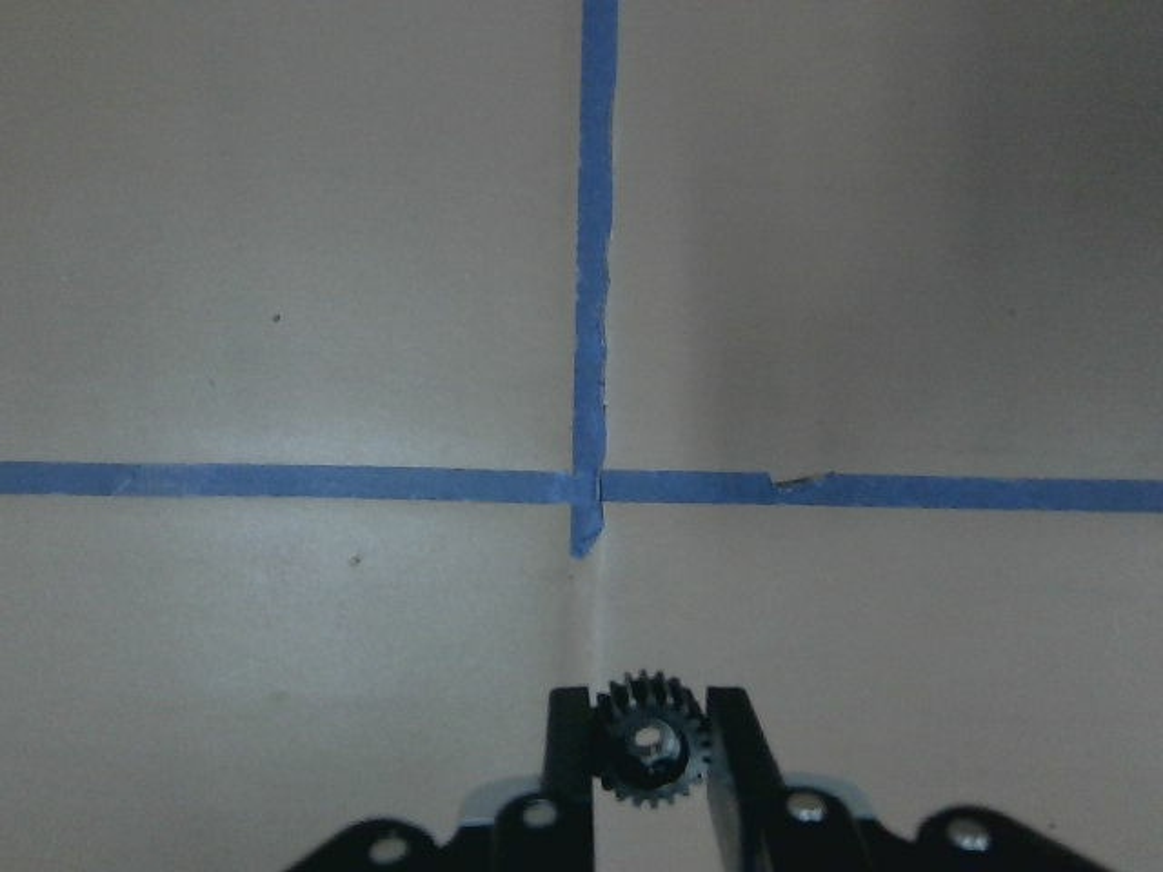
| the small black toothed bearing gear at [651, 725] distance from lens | 141 mm |
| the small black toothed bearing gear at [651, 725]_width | 18 mm |
